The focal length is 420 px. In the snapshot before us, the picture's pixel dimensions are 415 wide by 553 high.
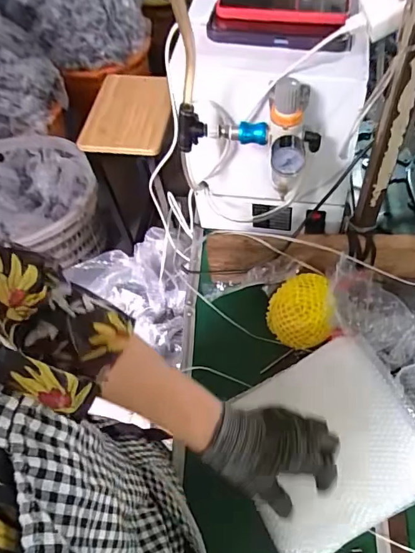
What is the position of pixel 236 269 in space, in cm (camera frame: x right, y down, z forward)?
(5.2, -0.1, 65.6)

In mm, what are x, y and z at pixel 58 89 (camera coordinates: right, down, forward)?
(-479, -600, 1753)

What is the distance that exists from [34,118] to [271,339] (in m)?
1.393

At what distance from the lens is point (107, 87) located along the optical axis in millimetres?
1454

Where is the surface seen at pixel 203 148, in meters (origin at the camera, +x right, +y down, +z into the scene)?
(0.005, -0.155, 0.611)

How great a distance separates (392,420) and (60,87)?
1.670 metres

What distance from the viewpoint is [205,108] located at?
58.8 centimetres

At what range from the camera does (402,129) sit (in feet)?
1.615

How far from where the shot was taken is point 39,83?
172.9cm

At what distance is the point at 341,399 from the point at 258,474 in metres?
0.170

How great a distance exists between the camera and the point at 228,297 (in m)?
0.665

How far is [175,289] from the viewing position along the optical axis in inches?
35.71

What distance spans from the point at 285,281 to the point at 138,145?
83.5 centimetres

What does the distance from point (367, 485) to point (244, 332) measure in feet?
0.977

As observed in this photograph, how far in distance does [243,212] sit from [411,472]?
0.456 metres

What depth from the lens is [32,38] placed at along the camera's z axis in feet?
6.217

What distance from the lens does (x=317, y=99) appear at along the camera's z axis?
536mm

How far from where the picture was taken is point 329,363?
49.4 centimetres

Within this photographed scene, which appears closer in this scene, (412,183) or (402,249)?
(402,249)
